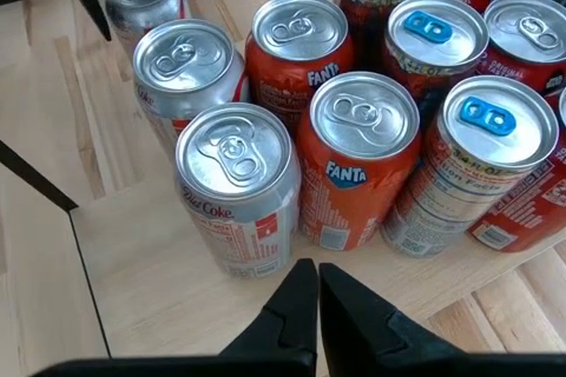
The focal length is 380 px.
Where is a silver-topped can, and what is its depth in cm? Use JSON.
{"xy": [189, 64], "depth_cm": 20.3}
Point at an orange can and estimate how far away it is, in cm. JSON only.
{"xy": [359, 143], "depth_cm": 18.2}
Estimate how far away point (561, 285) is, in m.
0.32
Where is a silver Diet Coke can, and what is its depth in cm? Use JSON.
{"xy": [238, 167], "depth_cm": 17.5}
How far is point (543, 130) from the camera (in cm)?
17.4
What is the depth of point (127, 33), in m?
0.30
